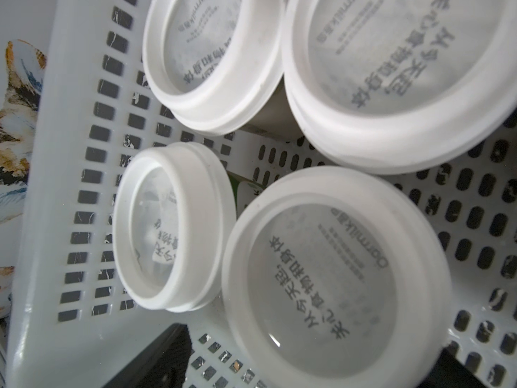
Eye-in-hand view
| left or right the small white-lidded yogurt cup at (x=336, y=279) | right |
